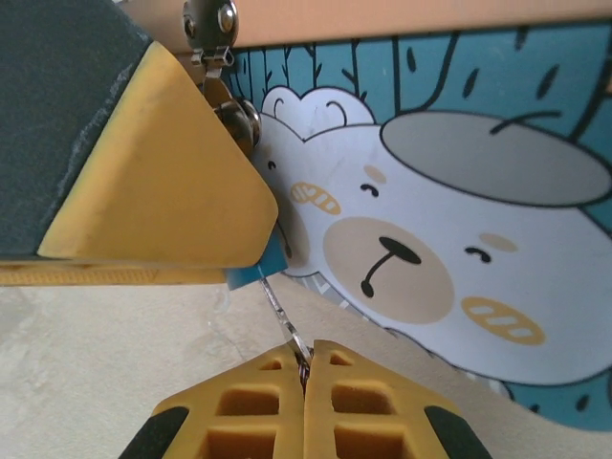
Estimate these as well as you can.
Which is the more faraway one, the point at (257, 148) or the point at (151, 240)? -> the point at (257, 148)
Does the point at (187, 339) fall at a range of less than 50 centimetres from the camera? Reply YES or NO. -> YES
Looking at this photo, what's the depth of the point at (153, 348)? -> 19.1 centimetres
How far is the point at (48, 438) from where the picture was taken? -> 17.7 centimetres
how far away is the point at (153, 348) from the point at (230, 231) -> 14.7 centimetres
